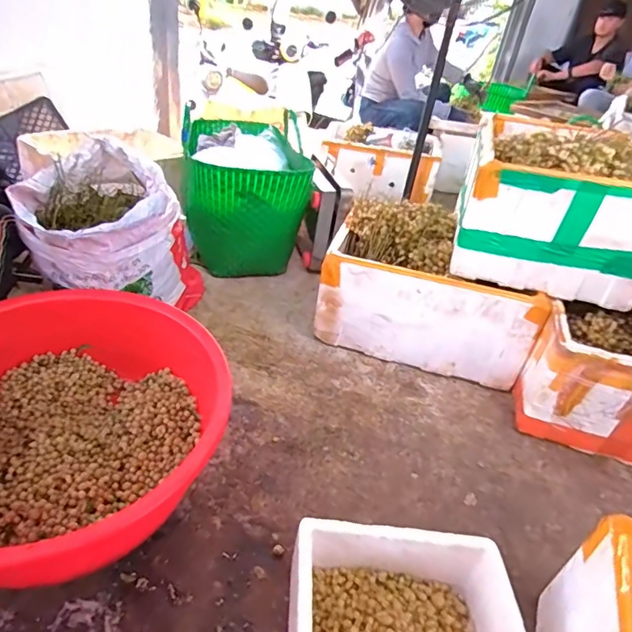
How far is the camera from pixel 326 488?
104.4 centimetres

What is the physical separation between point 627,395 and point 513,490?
32.5 centimetres

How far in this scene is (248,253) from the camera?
1600 millimetres

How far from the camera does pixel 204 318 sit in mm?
1449

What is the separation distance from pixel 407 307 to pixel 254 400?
0.48 metres

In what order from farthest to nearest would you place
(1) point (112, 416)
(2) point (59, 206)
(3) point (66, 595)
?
(2) point (59, 206)
(1) point (112, 416)
(3) point (66, 595)

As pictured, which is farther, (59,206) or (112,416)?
(59,206)

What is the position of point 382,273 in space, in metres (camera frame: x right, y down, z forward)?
(0.168, -0.111, 1.260)

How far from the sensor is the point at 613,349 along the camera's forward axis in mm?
1174

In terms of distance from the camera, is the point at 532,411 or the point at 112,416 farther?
the point at 532,411

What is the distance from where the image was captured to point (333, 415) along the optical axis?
1207mm

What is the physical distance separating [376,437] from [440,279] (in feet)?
1.43

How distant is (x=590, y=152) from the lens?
1.23m

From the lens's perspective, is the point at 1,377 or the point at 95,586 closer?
the point at 95,586

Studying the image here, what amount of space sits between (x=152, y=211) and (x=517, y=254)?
35.17 inches

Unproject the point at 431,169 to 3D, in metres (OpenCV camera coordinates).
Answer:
(0.507, -0.654, 2.177)

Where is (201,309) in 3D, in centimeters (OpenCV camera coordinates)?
(-37.1, -2.1, 149.0)

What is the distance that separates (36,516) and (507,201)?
3.893ft

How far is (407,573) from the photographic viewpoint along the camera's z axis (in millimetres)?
885

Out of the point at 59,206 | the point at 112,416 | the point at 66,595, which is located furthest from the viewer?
the point at 59,206

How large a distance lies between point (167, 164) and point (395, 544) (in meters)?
1.50

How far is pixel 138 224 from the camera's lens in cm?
107.1

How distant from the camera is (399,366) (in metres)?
1.40
